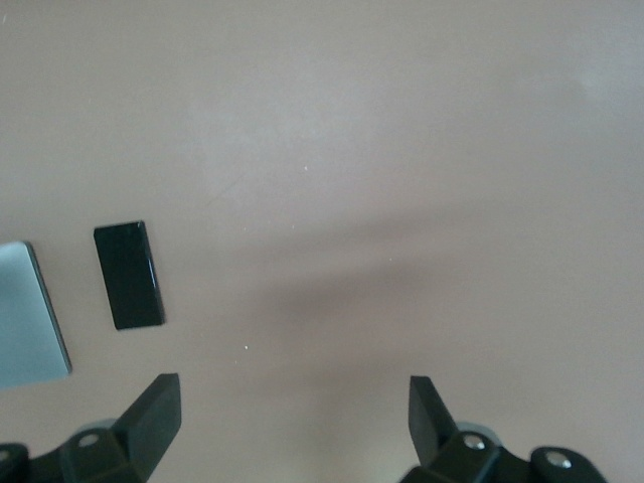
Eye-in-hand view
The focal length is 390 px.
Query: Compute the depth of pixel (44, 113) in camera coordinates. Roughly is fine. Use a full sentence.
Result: Pixel (44, 113) is at a depth of 21 inches.
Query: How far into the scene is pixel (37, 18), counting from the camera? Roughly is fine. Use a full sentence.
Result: From the lens, pixel (37, 18) is about 20 inches away.
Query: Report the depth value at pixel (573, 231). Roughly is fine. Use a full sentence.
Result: Along the camera's viewing axis, pixel (573, 231) is 23 inches out.
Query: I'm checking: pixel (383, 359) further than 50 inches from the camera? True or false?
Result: false
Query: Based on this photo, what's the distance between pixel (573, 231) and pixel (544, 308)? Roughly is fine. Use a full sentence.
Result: Between pixel (573, 231) and pixel (544, 308), the distance is 5 inches.
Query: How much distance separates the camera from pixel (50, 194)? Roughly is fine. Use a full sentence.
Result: The camera depth at pixel (50, 194) is 21 inches.
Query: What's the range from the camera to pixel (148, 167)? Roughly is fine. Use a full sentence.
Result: The camera depth at pixel (148, 167) is 21 inches.
